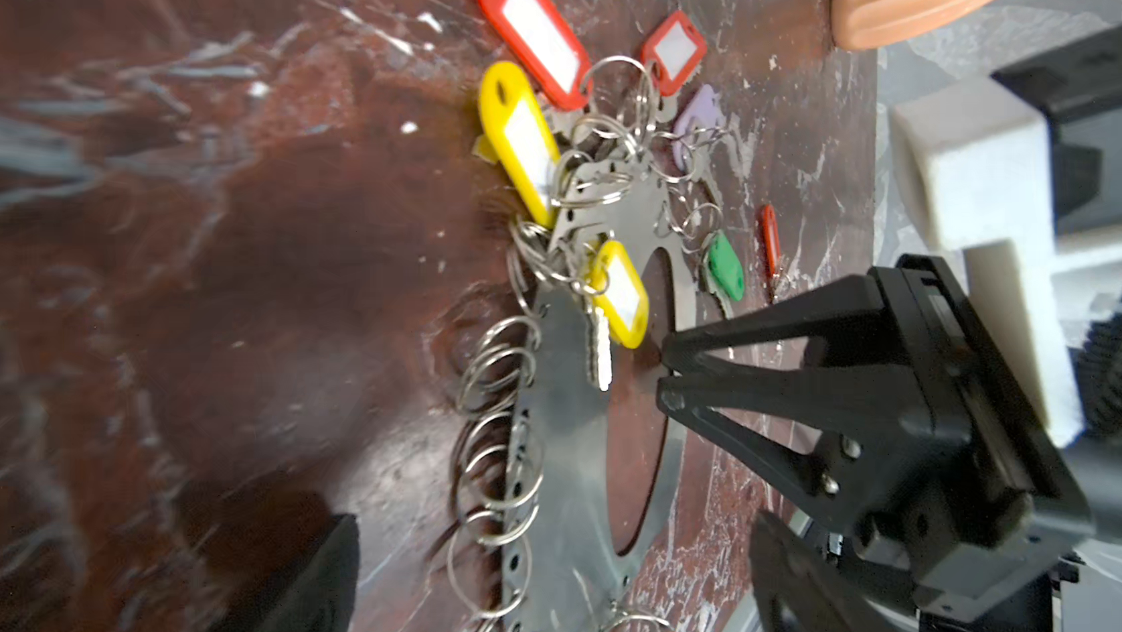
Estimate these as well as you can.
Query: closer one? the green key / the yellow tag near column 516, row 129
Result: The yellow tag
